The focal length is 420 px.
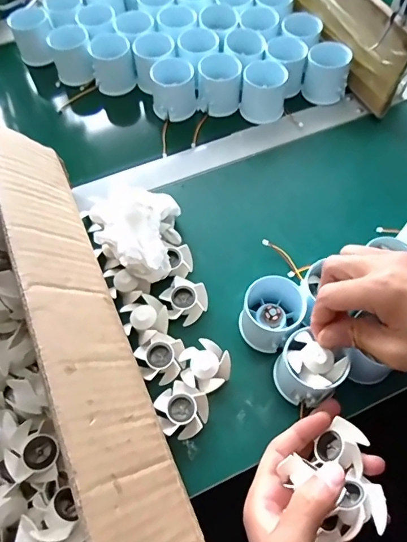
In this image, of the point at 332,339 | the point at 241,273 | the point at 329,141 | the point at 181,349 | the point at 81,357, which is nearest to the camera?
the point at 81,357

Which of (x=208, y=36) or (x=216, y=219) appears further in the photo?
(x=208, y=36)

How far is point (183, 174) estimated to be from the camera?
48.1 cm

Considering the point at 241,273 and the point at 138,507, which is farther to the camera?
the point at 241,273

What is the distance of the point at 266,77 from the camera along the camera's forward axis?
503mm

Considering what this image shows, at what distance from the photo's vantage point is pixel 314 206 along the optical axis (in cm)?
46.5

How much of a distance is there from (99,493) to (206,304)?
20.3 cm

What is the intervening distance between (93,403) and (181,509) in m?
0.088

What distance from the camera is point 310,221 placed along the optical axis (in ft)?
1.484

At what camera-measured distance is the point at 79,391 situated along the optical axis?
26.2cm

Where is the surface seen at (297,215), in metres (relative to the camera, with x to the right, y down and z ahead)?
(0.103, -0.061, 0.457)

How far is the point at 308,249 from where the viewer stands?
0.431 m

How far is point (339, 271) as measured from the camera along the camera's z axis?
1.032 feet

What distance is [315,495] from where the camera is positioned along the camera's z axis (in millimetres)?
252

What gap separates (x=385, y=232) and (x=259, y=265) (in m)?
0.139

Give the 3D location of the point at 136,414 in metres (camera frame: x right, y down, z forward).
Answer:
(-0.046, 0.099, 0.287)

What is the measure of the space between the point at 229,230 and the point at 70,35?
0.339 m

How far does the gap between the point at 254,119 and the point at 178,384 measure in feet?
1.127

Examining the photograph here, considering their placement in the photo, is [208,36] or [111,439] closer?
[111,439]

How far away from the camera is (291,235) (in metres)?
0.443

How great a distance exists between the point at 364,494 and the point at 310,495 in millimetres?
55

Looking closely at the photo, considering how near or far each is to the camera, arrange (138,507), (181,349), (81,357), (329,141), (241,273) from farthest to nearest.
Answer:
(329,141)
(241,273)
(181,349)
(81,357)
(138,507)

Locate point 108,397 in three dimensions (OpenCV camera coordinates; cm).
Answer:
(-6.3, 8.5, 27.8)
